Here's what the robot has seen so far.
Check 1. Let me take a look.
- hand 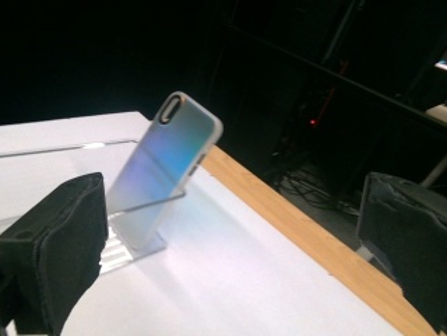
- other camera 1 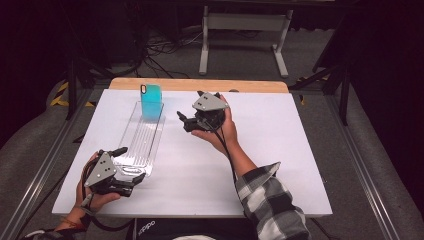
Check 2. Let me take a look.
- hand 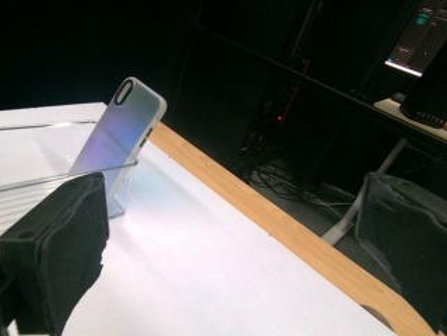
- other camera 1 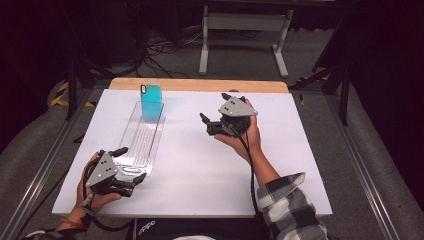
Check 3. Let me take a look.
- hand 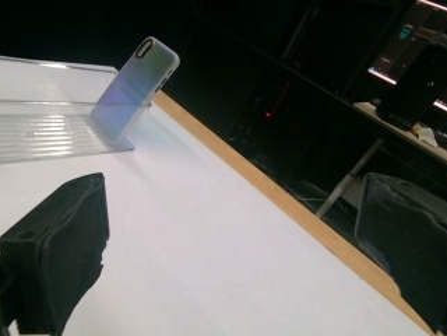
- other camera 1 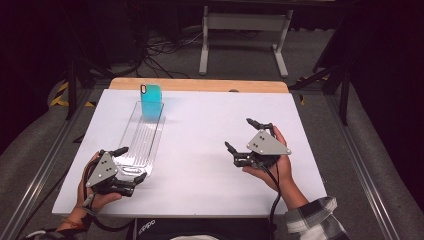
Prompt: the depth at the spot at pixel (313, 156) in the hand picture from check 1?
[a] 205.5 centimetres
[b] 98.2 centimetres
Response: a

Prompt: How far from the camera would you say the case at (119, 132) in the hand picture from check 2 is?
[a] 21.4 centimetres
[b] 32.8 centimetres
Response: b

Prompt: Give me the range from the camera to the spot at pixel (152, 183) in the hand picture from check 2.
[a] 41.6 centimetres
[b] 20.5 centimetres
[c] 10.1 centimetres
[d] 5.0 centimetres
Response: a

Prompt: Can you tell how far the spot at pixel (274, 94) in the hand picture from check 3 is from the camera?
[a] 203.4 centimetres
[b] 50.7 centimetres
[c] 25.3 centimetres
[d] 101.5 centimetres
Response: a

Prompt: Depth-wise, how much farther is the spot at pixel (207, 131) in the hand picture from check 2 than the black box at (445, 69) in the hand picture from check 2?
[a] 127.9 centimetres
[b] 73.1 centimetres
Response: b

